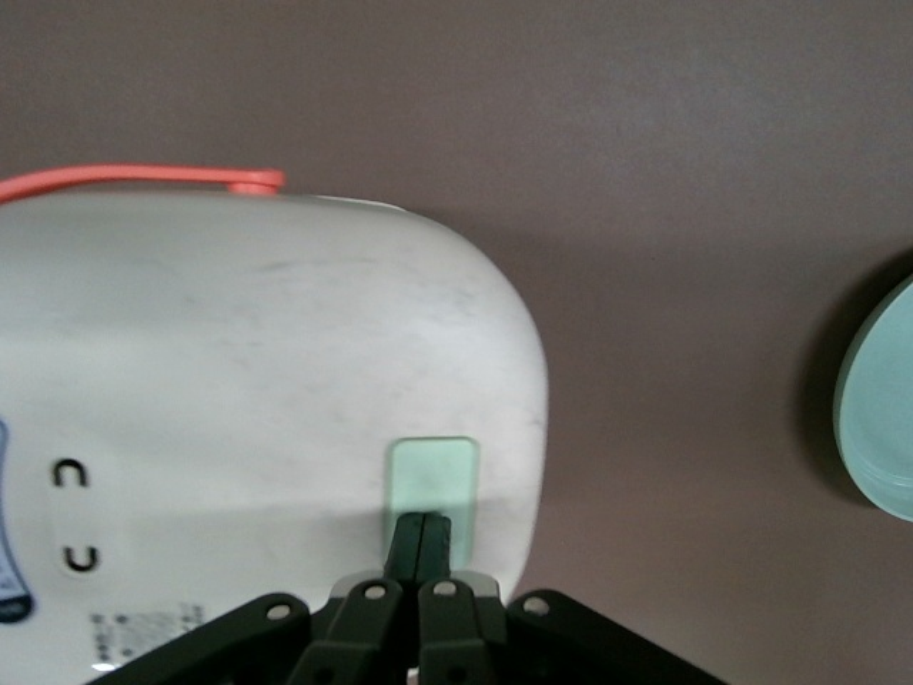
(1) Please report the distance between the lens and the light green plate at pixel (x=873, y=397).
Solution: 359 mm
